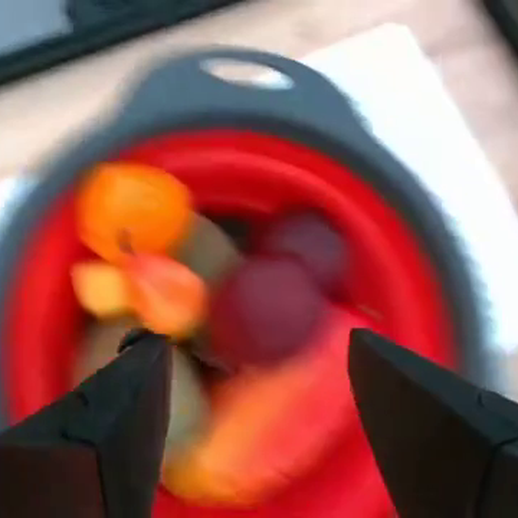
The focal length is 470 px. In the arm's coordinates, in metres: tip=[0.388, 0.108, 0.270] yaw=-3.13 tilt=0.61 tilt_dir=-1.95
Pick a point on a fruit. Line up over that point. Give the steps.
Fruit: at (226, 294)
Where the gripper would land: (186, 353)
Gap right in the image ~ 0.011 m
Gap up in the image ~ 0.022 m
Image right, in the arm's axes = (cos(yaw), sin(yaw)) = (cos(-3.13), sin(-3.13)) = (-1.000, -0.012)
Image up, in the arm's axes = (-sin(yaw), cos(yaw)) = (0.012, -1.000)
Move = gap right * image right + gap up * image up = 0.011 * (-1.000, -0.012) + 0.022 * (0.012, -1.000) = (-0.011, -0.022) m
Target = tip + move = (0.388, 0.108) + (-0.011, -0.022) = (0.377, 0.086) m
Length of the move = sqrt((-0.011)**2 + (-0.022)**2) = 0.025 m
Lined up to begin with (within 0.02 m)? 0.025 >= 0.02, so no
